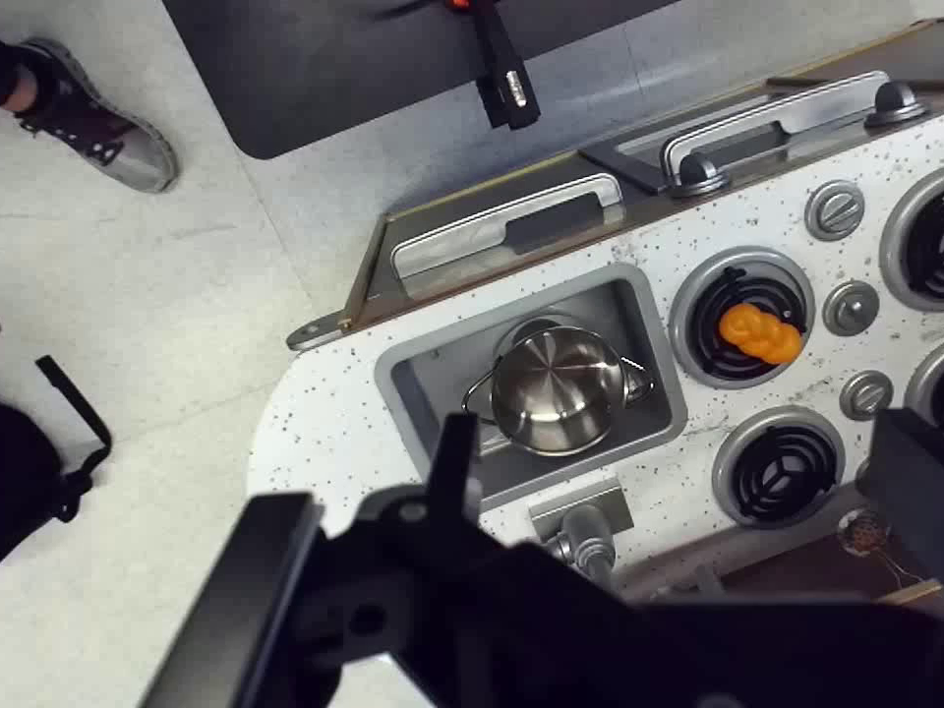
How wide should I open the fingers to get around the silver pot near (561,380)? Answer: 0.128 m.
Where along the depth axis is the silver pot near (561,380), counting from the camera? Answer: 0.682 m.
